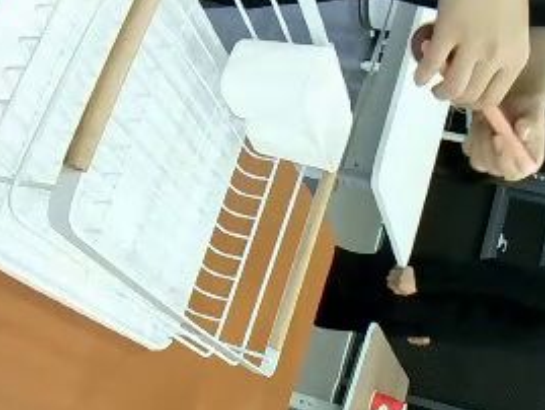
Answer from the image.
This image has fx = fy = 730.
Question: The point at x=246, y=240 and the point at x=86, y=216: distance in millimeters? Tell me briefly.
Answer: My estimate is 330mm.

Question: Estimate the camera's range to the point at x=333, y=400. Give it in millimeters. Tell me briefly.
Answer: 2397mm from the camera.

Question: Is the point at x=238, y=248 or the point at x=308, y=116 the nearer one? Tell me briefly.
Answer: Going with the point at x=308, y=116.

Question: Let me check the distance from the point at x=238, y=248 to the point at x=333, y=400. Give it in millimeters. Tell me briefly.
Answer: Around 1603mm, point to point.

